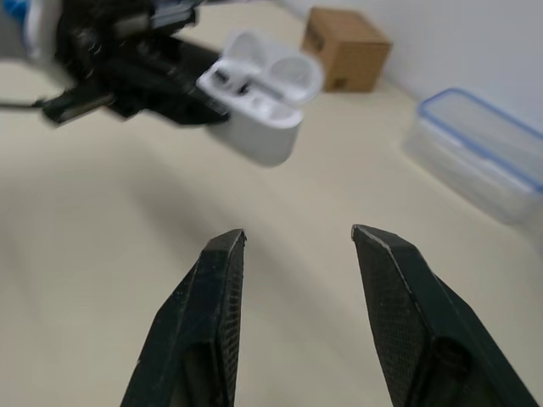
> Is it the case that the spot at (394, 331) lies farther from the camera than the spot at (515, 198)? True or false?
False
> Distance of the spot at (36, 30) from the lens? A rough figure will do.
About 16 cm
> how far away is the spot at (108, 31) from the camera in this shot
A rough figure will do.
About 16 cm
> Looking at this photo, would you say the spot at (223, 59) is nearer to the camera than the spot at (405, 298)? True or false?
False
